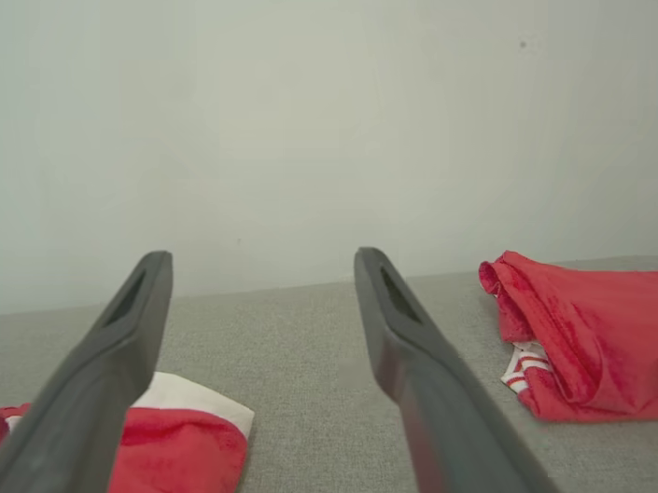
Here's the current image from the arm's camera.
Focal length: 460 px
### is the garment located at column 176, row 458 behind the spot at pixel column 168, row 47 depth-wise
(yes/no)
No

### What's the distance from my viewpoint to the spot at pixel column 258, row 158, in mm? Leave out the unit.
615

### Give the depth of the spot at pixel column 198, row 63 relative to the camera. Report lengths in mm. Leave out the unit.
574

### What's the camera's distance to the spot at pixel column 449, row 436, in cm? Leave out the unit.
6.8

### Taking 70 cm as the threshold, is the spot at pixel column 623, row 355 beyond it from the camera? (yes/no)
No

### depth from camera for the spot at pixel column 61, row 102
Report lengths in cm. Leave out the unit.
59.2

